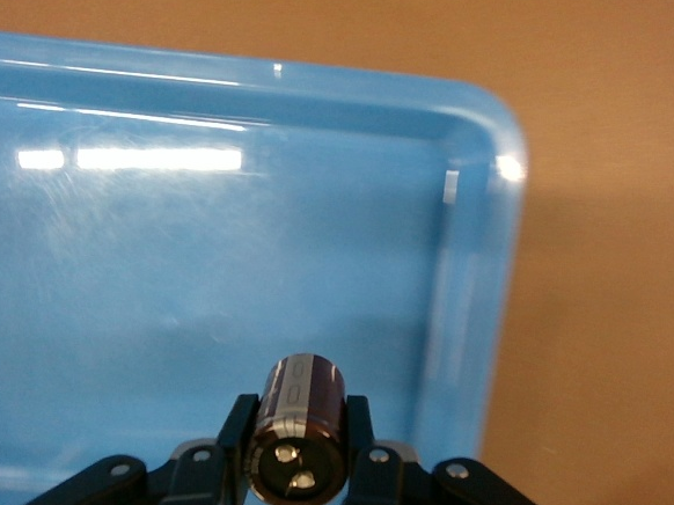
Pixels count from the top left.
Query: From where this photo was taken, how far away is pixel (95,34) (millimeters)? A rough figure will do.
Result: 220
Query: How far into the scene is pixel (39,15), counting from the camera (millimeters)? A rough figure will do.
Result: 218
Query: camera to pixel (444,338) distance pls
(Unit: millimeters) A rough figure will do.
Result: 239
Query: How much farther from the camera is pixel (285,134) than pixel (297,460) (millimeters)? A rough figure will do.
Result: 111
